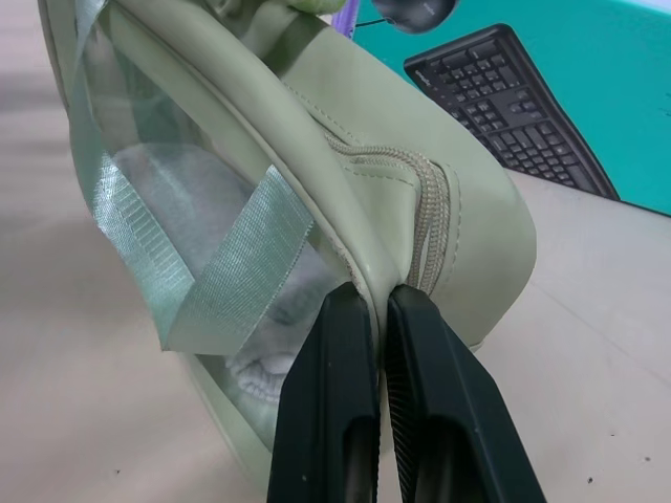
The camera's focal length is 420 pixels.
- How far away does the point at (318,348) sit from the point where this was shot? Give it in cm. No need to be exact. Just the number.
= 7
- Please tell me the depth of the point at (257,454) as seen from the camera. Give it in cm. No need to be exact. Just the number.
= 18
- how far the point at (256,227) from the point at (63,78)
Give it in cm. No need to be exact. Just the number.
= 13
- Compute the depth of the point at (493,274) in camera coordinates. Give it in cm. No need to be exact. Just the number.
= 11
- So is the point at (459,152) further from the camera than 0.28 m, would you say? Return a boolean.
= False
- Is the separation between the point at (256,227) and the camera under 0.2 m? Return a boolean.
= True
